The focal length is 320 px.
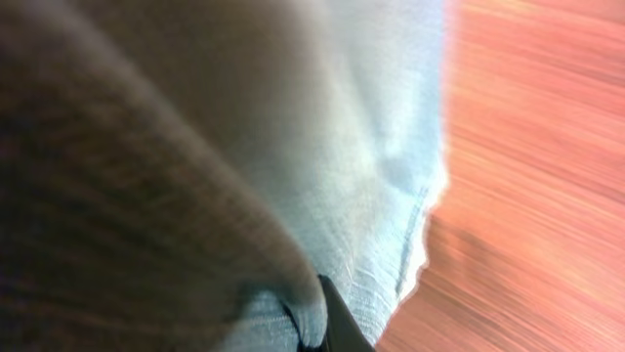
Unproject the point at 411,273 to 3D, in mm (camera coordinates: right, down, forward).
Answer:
(91, 87, 281)

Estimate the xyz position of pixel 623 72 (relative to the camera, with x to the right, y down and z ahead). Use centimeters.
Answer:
(34.0, -11.0, 34.0)

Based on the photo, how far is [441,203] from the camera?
305mm

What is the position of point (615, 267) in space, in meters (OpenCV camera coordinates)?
(0.255, 0.077, 0.261)

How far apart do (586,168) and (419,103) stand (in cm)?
16.9

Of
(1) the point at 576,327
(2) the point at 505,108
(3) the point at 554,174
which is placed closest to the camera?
(1) the point at 576,327

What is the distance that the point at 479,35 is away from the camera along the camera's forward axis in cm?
39.1

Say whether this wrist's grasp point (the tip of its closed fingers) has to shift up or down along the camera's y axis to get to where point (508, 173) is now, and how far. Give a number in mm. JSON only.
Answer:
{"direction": "up", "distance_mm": 36}

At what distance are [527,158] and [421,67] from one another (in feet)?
0.489

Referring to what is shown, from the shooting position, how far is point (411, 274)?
0.281m

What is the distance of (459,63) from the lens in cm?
37.7

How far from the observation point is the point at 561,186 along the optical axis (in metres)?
0.297

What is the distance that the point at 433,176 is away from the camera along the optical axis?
1.042 ft

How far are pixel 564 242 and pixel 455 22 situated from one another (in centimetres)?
28.9

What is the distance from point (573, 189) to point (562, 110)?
3.58 inches

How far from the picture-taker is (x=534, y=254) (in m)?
0.274

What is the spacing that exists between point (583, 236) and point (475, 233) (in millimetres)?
90

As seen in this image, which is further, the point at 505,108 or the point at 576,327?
the point at 505,108

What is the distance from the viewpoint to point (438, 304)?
0.876 ft

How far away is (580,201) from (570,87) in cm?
13.6

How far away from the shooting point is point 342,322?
0.210ft

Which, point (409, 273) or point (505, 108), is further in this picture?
point (505, 108)

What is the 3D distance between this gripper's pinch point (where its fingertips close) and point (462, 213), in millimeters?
250

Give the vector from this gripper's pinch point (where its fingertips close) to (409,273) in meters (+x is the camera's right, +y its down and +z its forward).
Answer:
(0.089, 0.052, 0.186)

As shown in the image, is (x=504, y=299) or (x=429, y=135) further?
(x=429, y=135)

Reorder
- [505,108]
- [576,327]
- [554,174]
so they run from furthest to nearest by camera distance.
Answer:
1. [505,108]
2. [554,174]
3. [576,327]
